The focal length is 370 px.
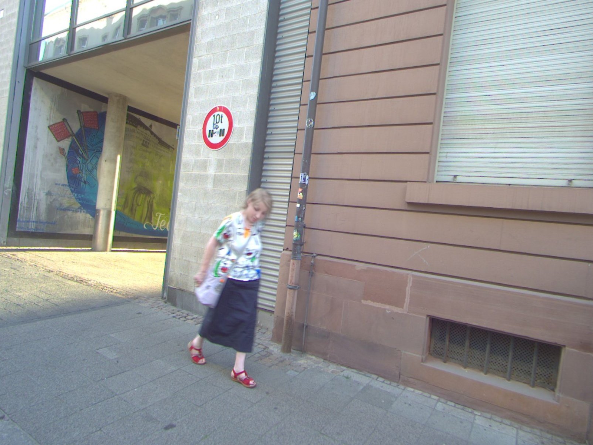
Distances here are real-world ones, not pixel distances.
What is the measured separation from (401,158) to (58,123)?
962cm

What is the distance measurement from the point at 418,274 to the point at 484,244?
0.62 metres

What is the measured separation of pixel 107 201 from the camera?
10155 millimetres

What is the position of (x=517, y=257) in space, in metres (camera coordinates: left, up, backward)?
(-1.84, -0.28, -3.00)

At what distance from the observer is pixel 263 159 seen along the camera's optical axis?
4798mm

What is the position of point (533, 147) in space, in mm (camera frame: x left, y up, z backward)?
(-2093, 634, -3199)

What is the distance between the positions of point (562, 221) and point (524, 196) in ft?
1.07

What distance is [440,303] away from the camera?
3.23 metres

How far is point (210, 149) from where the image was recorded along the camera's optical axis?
196 inches

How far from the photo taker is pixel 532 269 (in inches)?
115

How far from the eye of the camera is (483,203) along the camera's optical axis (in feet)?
10.2

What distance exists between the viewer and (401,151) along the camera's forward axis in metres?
3.58

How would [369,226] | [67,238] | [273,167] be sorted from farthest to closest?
[67,238]
[273,167]
[369,226]

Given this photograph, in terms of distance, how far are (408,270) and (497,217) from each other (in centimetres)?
89

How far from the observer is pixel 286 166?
4.62 meters

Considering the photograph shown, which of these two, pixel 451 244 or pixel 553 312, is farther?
pixel 451 244

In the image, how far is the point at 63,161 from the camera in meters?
9.86

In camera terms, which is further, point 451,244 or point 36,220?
point 36,220

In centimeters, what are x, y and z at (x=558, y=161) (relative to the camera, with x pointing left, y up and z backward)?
(-224, 50, -310)

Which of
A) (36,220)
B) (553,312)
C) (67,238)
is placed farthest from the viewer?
(67,238)

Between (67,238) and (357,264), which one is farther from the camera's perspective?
(67,238)

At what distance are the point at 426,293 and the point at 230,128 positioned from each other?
3121mm

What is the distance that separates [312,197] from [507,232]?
1.94 meters
